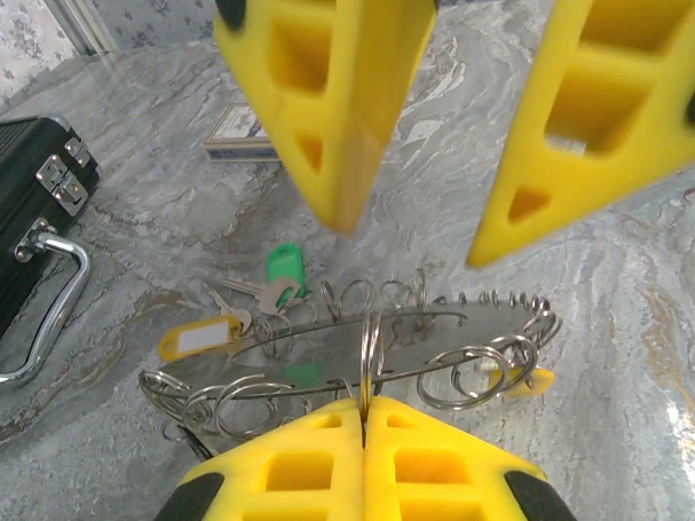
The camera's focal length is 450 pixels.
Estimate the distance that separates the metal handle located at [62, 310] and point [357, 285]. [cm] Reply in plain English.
Point [357, 285] lies at a distance from the metal handle located at [62, 310] of about 18.4 cm.
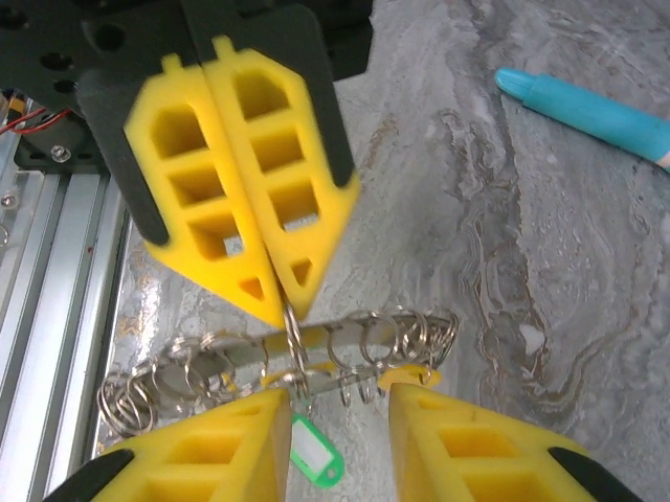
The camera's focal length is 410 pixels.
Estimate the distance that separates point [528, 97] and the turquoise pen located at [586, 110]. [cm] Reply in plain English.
The turquoise pen located at [586, 110] lies at a distance from point [528, 97] of about 5.2 cm.
